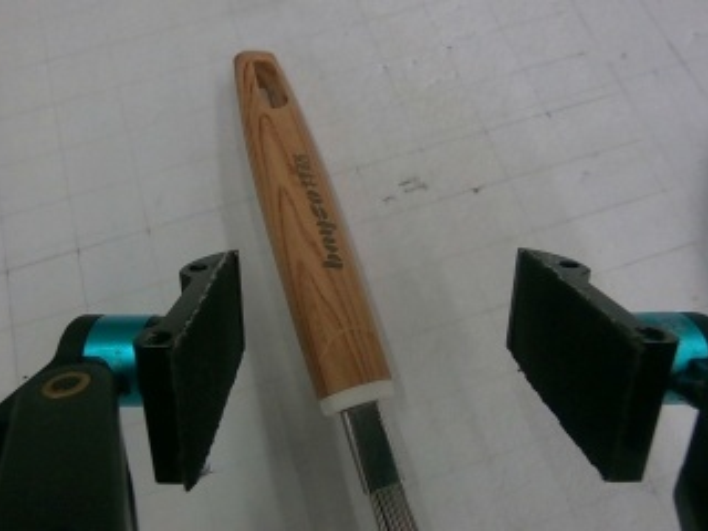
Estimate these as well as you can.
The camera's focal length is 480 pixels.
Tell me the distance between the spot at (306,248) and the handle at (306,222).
0.8 centimetres.

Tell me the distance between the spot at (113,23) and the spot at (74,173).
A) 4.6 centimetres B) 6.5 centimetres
B

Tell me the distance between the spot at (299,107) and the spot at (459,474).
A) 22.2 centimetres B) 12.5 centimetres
B

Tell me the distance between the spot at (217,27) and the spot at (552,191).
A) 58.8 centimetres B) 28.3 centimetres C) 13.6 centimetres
C

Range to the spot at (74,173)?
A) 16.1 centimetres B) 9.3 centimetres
A

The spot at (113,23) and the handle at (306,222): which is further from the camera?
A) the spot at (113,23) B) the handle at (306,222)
A

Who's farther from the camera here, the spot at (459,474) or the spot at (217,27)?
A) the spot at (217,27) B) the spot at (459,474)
A

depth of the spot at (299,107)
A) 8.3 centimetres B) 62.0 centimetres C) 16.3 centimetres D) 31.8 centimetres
C

